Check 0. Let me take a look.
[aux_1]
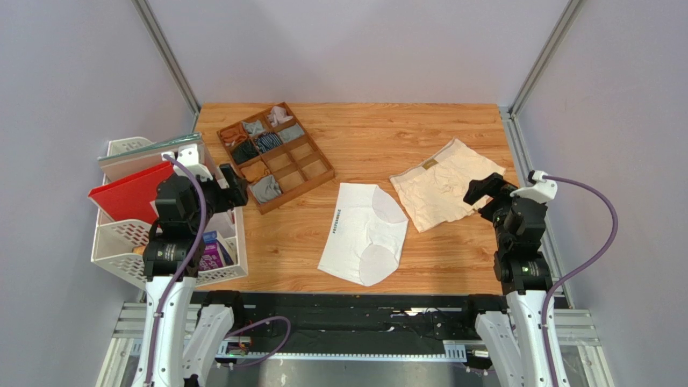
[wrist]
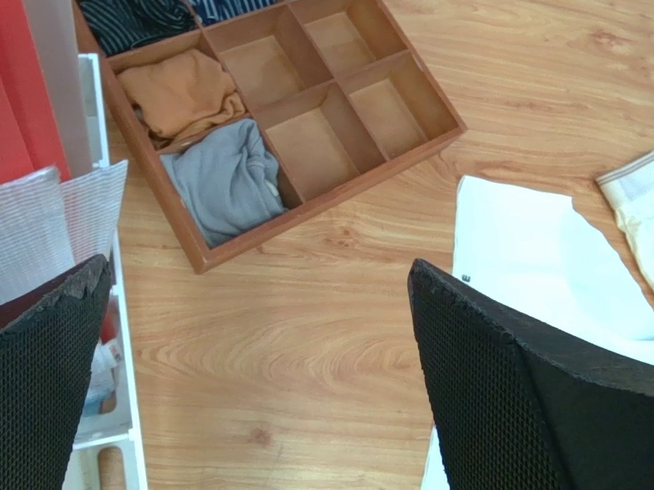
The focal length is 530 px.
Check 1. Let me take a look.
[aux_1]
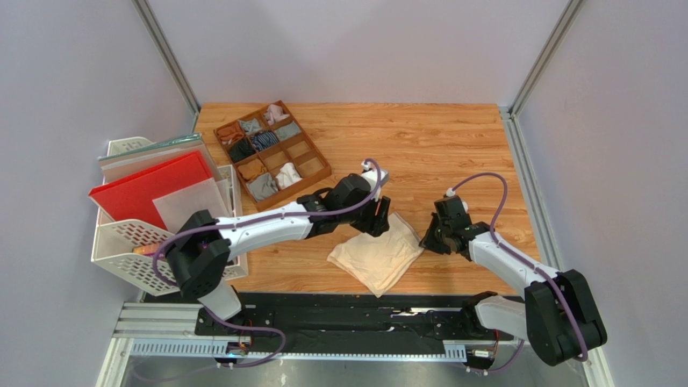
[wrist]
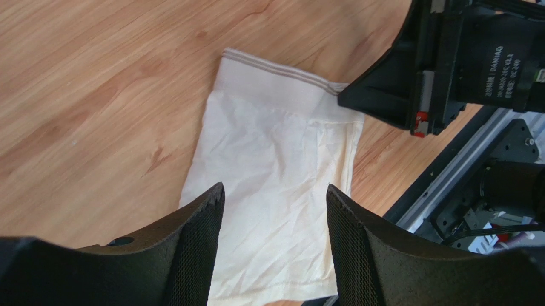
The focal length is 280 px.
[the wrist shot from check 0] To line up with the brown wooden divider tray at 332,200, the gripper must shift right.
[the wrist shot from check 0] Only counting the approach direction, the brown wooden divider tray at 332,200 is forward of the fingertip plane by 18.9 cm.
